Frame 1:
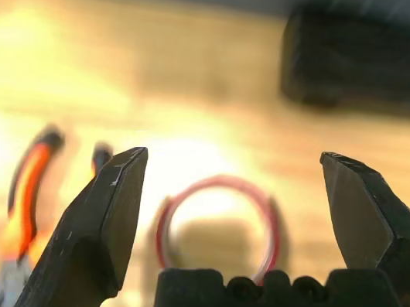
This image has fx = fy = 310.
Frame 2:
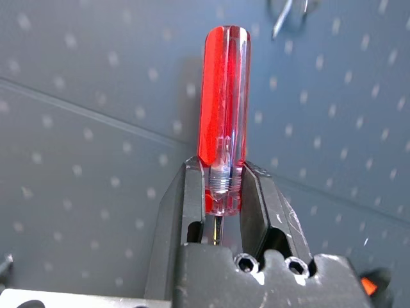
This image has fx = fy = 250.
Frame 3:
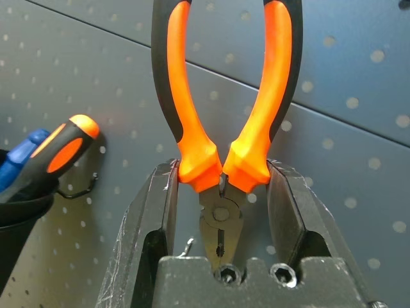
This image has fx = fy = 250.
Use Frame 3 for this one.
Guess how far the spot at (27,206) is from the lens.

151 millimetres

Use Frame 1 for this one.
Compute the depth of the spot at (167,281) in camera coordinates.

62 millimetres

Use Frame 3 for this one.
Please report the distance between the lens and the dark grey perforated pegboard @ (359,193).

135 millimetres

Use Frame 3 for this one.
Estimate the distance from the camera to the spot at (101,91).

203 millimetres

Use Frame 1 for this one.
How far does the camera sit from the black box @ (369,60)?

234 millimetres

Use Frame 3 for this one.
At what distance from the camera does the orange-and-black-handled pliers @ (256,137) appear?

114 millimetres

